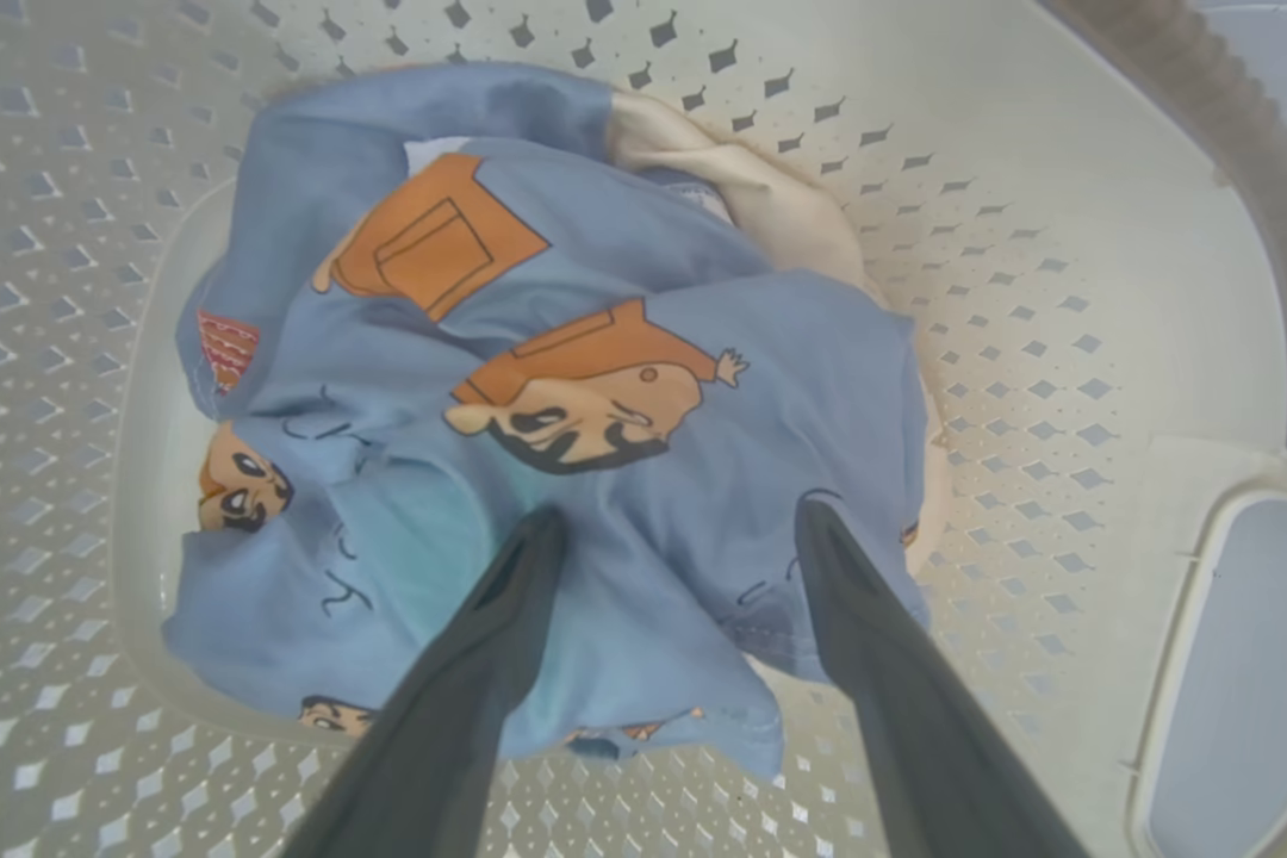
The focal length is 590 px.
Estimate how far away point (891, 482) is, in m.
0.124
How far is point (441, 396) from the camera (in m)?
0.101
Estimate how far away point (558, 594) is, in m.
0.097
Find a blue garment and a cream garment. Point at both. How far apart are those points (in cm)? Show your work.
Blue garment: at (770, 392), depth ≈ 10.8 cm
Cream garment: at (770, 203), depth ≈ 14.1 cm
Offset in the image plane ≈ 4.7 cm
Depth offset = 14.1 − 10.8 = 3.3 cm
Total distance = √(offset in the image plane² + depth offset²) = √(4.7² + 3.3²) = 5.7 cm
